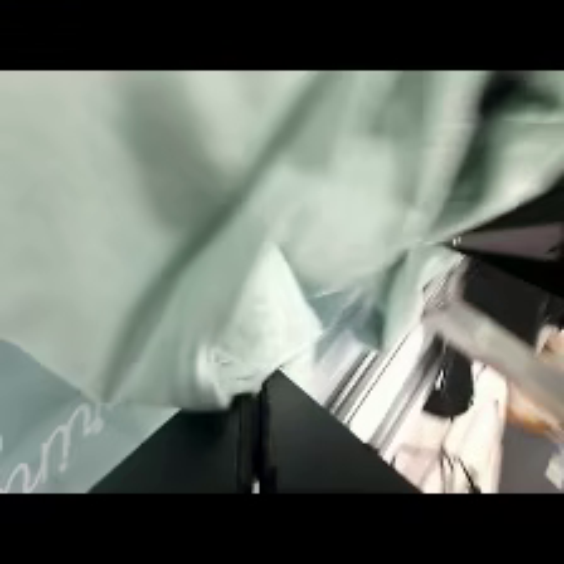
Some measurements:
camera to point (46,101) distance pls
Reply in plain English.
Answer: From the lens, point (46,101) is about 173 millimetres away.
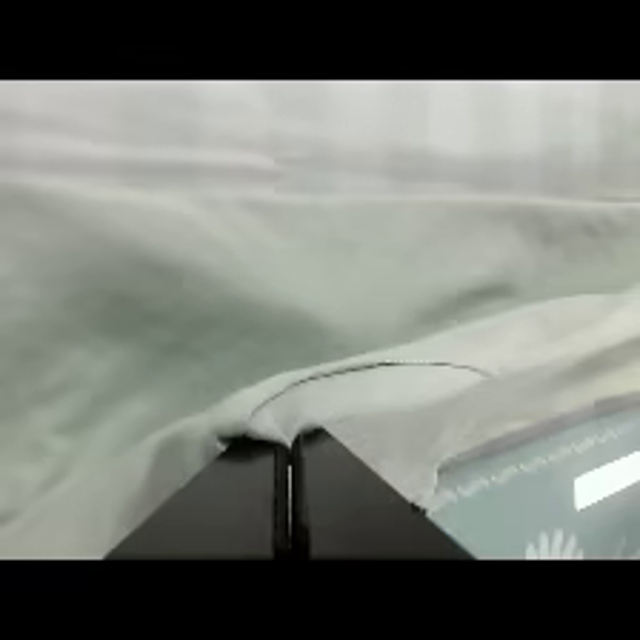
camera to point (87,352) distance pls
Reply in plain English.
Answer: From the lens, point (87,352) is about 281 millimetres away.
